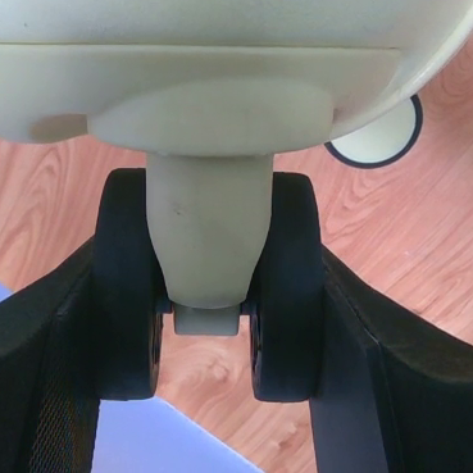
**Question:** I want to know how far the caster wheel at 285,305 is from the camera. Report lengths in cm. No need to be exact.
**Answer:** 11 cm

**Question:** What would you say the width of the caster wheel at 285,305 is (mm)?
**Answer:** 14 mm

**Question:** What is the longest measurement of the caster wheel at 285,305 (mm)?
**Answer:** 47 mm

